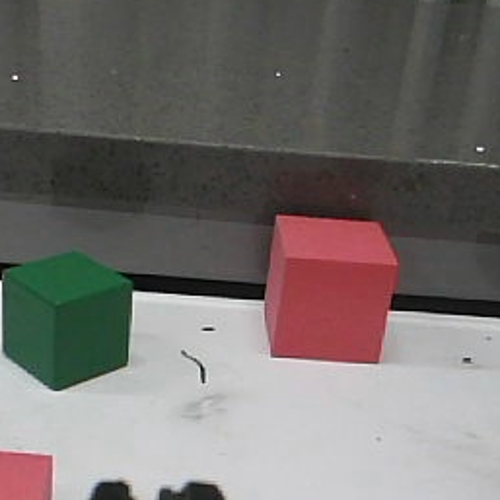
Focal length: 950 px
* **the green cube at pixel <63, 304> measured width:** 64 mm
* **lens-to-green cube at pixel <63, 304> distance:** 455 mm
